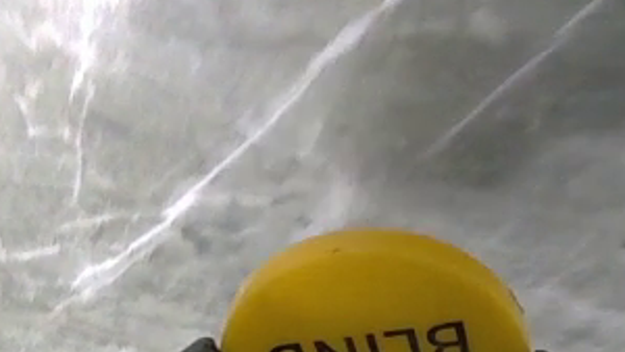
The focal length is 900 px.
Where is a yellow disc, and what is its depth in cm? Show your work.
Location: (371, 334)
Edges: (223, 350), (530, 350)
Span in the image = 530 − 223 = 307 px
Physical span ≈ 4.8 cm
Depth = focal length × physical span ÷ span in the image = 900 × 4.8 ÷ 307 = 14.1 cm
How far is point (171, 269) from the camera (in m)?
0.206
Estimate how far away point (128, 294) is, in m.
0.210
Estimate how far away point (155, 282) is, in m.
0.208
